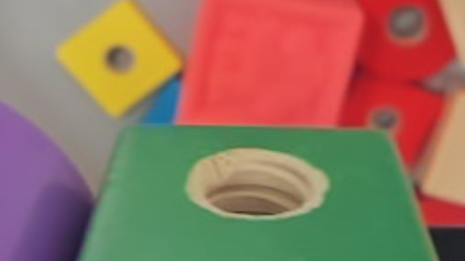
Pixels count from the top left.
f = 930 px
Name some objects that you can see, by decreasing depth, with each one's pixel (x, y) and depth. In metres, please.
1. red wooden block: [408, 113], 0.367 m
2. blue wooden block: [164, 105], 0.362 m

